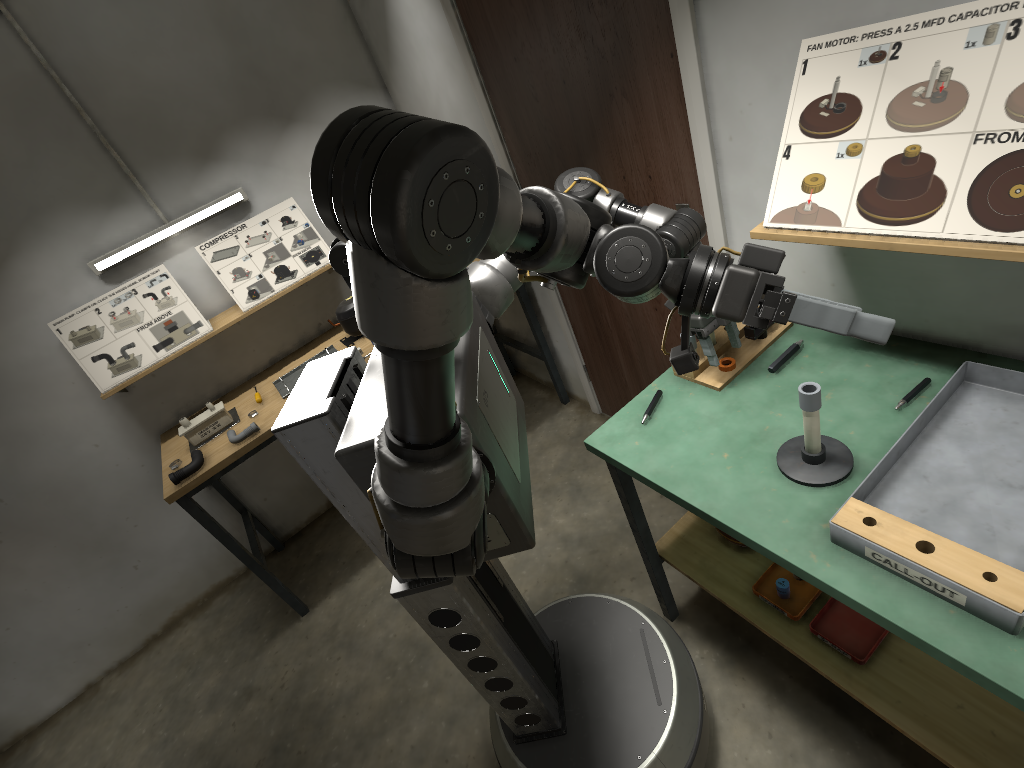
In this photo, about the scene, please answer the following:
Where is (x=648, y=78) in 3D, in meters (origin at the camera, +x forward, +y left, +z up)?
(1.213, -0.318, 0.712)

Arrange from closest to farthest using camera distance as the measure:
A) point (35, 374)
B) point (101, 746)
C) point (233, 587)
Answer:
1. point (35, 374)
2. point (101, 746)
3. point (233, 587)

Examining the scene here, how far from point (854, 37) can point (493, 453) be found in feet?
2.791

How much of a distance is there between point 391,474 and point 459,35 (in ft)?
5.430

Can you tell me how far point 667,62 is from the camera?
1.151 meters

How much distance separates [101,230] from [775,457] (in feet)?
7.443

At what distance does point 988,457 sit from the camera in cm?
82.7

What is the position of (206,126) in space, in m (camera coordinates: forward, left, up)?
(1.946, 1.142, 0.962)

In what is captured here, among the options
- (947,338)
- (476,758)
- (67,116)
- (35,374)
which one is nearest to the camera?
(947,338)

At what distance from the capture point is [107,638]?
7.515 ft

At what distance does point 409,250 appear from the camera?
0.325 m

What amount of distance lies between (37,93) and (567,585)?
239.7 centimetres

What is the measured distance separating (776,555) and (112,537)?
2.522m

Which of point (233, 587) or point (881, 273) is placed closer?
point (881, 273)

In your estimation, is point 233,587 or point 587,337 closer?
point 587,337

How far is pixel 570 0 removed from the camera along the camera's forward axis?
125.3 cm

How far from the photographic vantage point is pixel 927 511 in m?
0.796

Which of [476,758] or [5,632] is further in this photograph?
[5,632]

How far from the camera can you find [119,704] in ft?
7.121

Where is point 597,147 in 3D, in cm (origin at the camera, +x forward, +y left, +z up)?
(147.4, -24.2, 67.0)

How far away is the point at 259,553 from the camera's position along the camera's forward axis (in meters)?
2.127

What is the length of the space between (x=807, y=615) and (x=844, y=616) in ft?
0.239

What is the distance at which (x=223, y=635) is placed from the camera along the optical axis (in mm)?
2263
